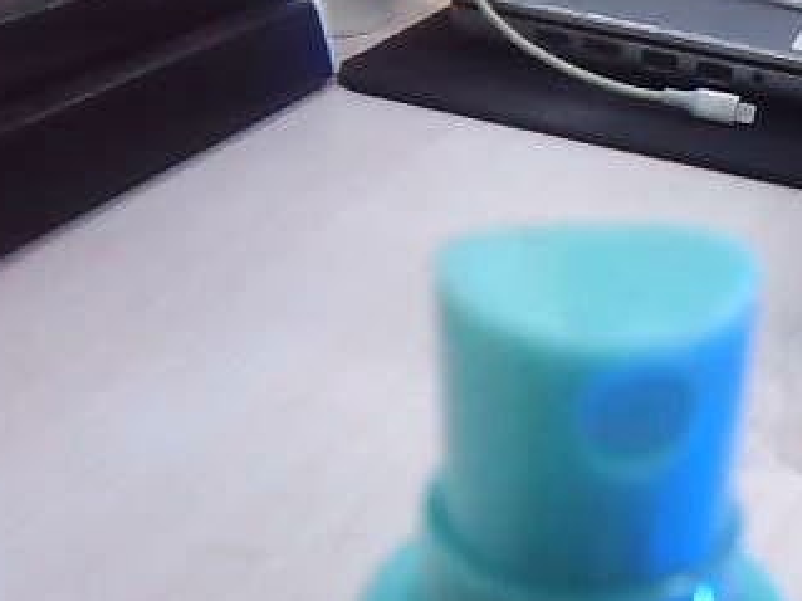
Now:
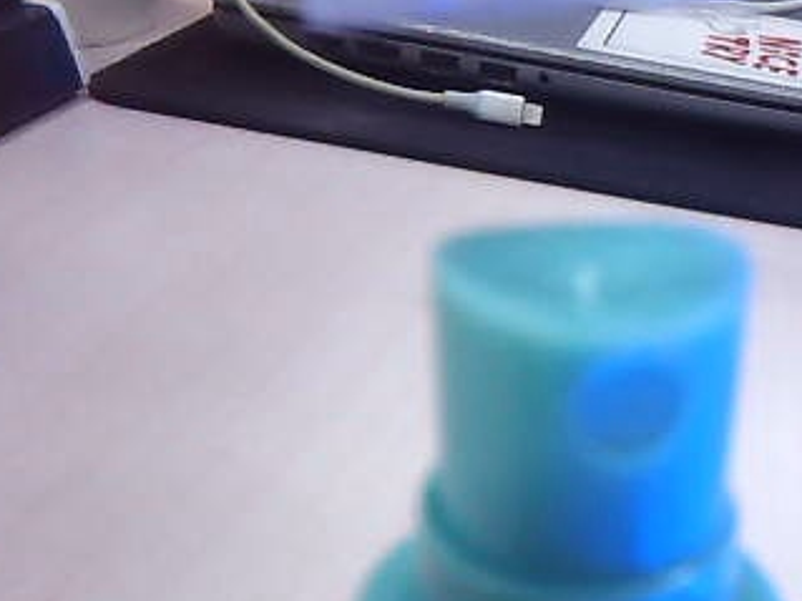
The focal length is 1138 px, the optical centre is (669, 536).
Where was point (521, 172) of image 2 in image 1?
[736, 168]
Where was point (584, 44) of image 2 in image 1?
[798, 45]
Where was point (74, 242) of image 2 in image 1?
[337, 218]
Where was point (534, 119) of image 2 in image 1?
[747, 117]
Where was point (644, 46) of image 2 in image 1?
out of view
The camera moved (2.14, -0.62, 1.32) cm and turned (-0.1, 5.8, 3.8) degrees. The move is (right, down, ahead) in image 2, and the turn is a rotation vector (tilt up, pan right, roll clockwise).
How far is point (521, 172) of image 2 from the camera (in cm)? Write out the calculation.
Same point in image 1: (736, 168)
Lens distortion: small
Corrected for the turn = (736, 168) rotated by (0.1, -5.8, -3.8) degrees = (596, 166)
Parallax in x = 596 - 521 = 75 px
Pixels from centre = 596 - 669 = -73 px
Depth = (focal length * move right - pixels from centre * move ahead) / parallax = (1138 * 2.14 - (-73) * 1.32) / 75 = (2435.32 - (-96.36)) / 75 = 2531.68 / 75 = 33.8 cm
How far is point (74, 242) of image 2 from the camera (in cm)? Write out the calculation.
Same point in image 1: (337, 218)
Lens distortion: small
Corrected for the turn = (337, 218) rotated by (0.1, -5.8, -3.8) degrees = (186, 232)
Parallax in x = 186 - 74 = 112 px
Pixels from centre = 186 - 669 = -483 px
Depth = (focal length * move right - pixels from centre * move ahead) / parallax = (1138 * 2.14 - (-483) * 1.32) / 112 = (2435.32 - (-637.56)) / 112 = 3072.88 / 112 = 27.4 cm
